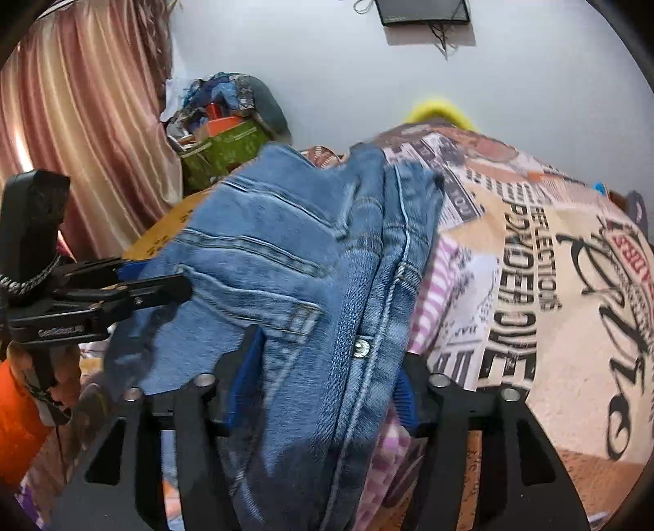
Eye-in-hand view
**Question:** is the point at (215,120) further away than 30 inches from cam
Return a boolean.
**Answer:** True

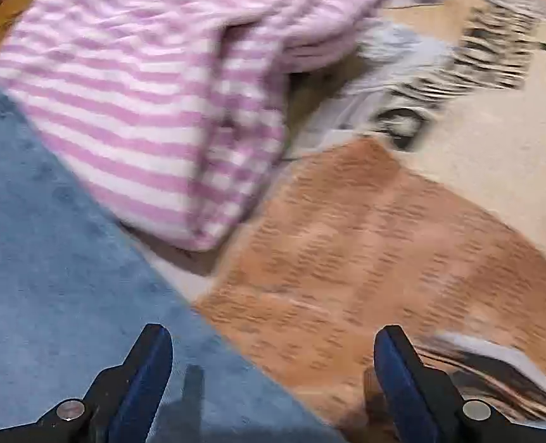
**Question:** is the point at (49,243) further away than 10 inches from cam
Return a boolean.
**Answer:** False

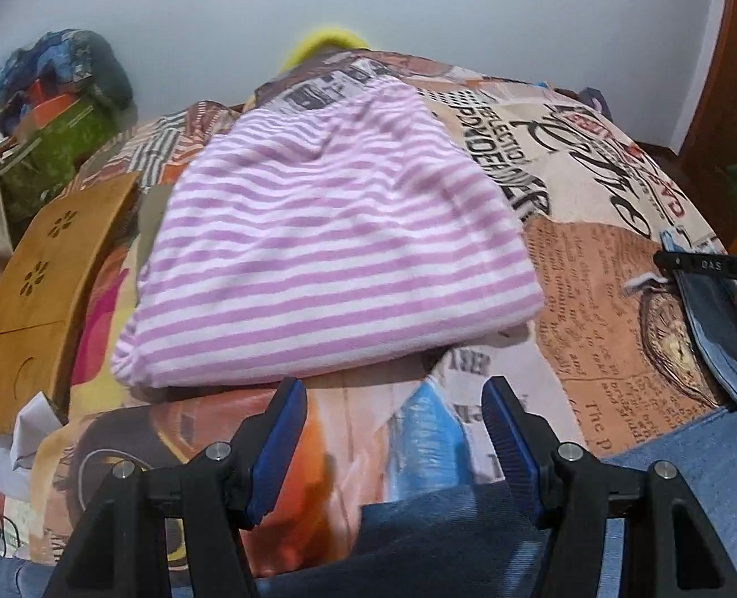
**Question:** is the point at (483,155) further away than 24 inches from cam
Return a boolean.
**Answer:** False

